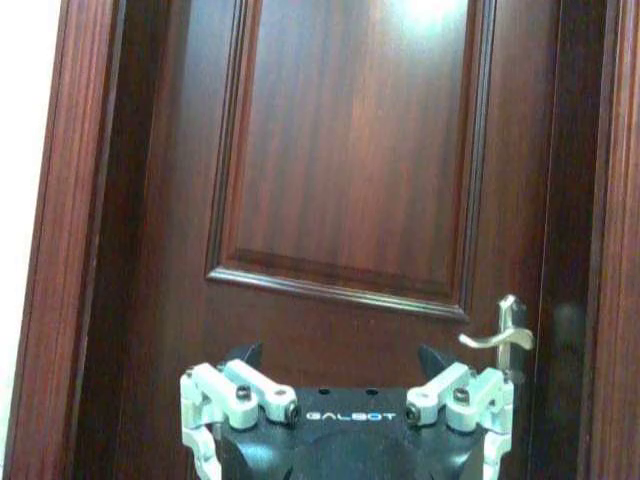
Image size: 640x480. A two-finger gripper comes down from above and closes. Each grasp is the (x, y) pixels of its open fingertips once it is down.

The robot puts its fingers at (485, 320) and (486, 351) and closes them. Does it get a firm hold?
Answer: Yes

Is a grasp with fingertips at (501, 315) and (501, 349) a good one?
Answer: Yes

